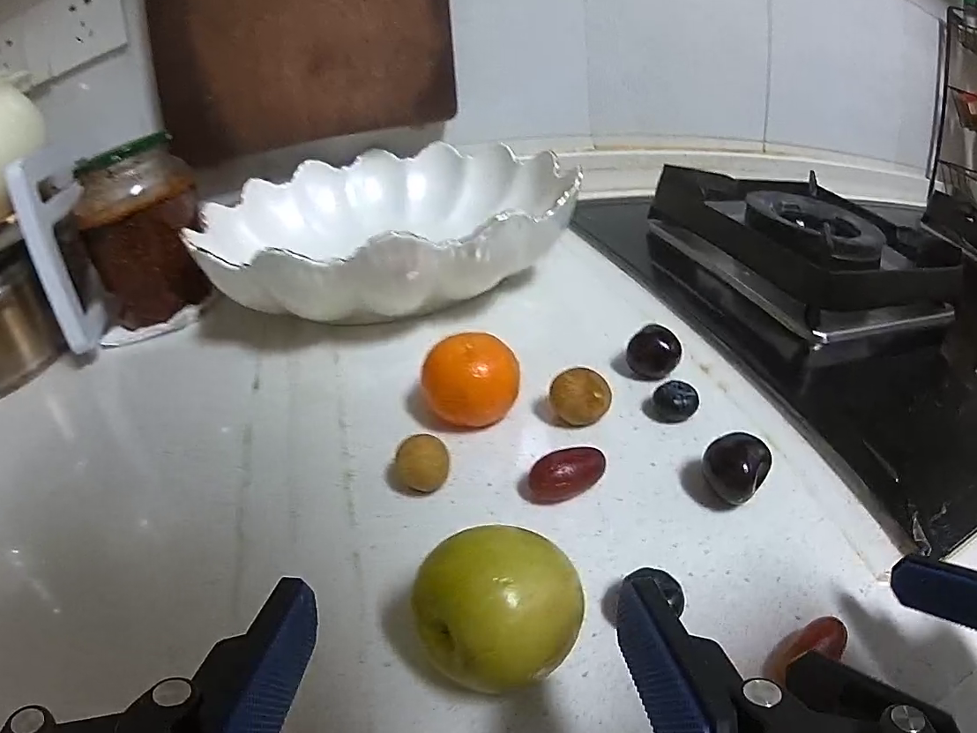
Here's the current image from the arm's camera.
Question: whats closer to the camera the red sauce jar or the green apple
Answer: The green apple.

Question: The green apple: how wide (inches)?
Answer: Around 1.9 inches.

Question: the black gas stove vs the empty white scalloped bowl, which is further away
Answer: The empty white scalloped bowl.

